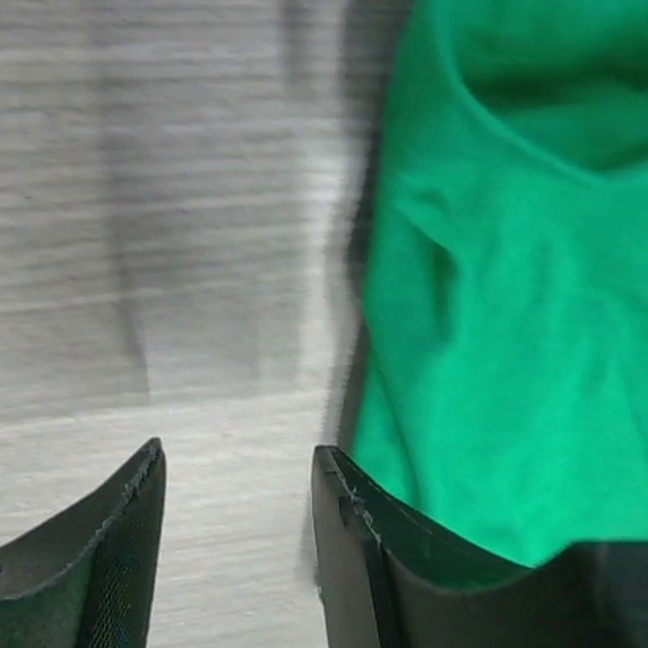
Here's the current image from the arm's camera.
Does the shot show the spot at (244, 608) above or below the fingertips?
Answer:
Below.
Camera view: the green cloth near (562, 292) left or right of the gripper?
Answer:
Right.
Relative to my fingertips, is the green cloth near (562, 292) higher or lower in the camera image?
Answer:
Higher.
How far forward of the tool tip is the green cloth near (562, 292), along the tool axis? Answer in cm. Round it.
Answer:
3 cm.
